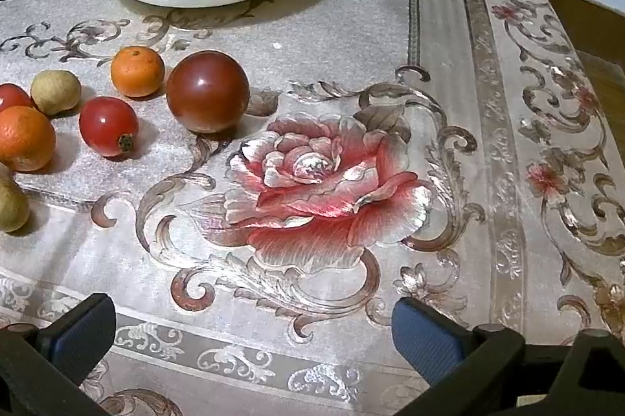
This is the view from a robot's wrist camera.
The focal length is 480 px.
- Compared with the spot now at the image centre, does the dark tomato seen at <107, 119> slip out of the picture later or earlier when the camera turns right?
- Earlier.
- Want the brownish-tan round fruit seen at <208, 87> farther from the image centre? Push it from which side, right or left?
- Right.
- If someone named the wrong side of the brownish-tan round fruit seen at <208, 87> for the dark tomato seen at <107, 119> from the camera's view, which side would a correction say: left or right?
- Left.
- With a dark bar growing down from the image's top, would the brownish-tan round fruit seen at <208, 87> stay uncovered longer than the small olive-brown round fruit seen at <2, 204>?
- No.
